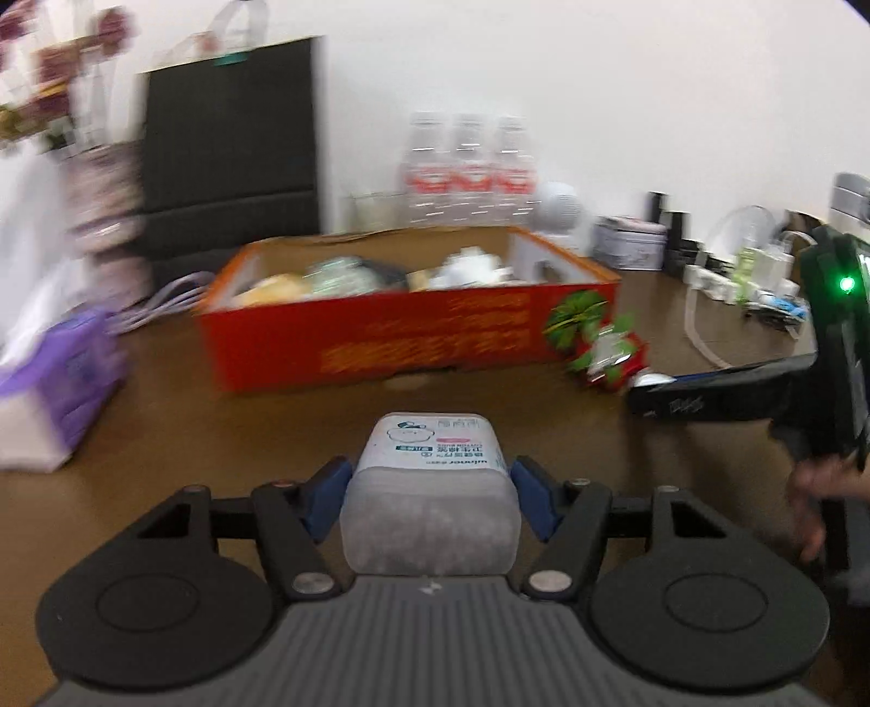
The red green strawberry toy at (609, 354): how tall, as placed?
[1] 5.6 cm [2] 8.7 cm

1

